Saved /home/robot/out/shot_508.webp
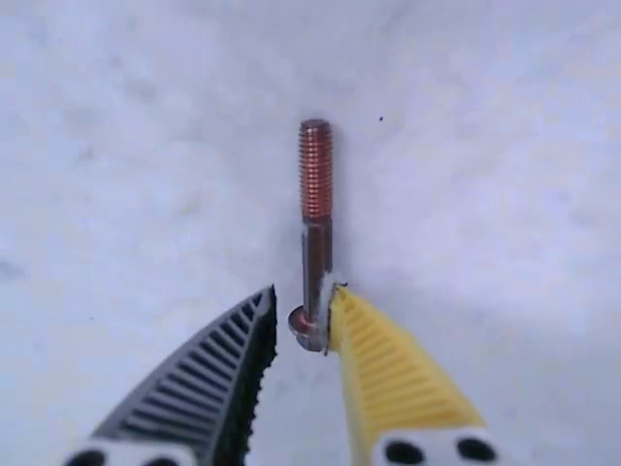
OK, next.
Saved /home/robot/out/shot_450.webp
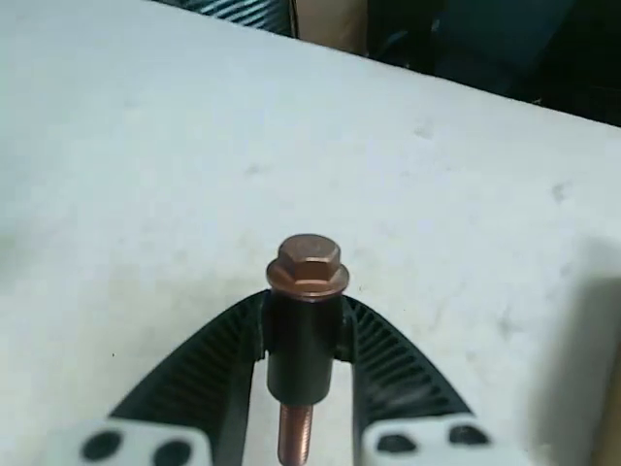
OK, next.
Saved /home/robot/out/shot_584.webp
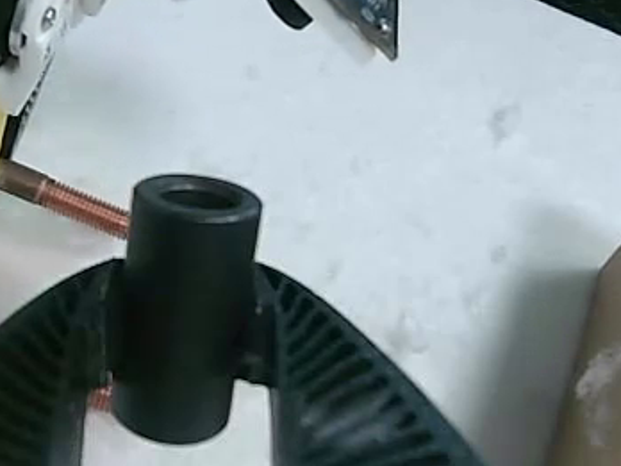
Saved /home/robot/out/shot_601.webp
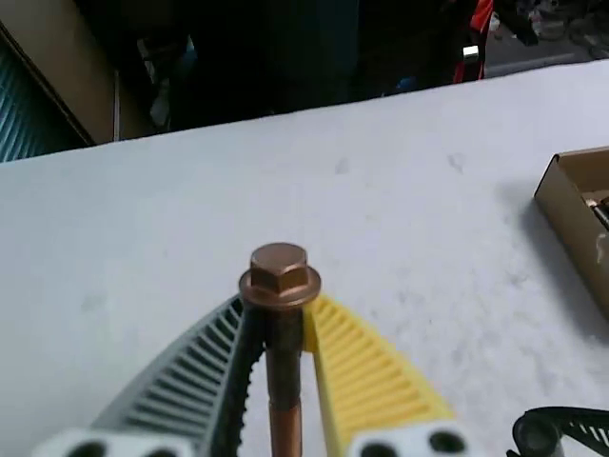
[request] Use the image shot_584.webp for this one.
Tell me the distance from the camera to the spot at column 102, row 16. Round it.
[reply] 32 cm
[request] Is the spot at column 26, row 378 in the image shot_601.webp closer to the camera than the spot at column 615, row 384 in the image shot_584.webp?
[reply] no
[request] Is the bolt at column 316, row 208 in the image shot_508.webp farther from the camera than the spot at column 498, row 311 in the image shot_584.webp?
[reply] no
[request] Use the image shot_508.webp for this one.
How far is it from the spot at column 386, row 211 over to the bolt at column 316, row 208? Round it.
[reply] 2 cm
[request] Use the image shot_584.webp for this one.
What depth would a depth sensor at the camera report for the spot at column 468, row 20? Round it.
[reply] 39 cm
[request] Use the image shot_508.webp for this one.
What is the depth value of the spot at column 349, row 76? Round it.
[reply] 12 cm
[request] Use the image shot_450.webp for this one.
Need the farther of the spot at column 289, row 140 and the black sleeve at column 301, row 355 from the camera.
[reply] the spot at column 289, row 140
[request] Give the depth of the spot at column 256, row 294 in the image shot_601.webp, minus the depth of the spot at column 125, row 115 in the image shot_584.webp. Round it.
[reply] -17 cm
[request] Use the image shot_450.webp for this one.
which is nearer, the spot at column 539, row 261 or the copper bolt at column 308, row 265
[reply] the copper bolt at column 308, row 265
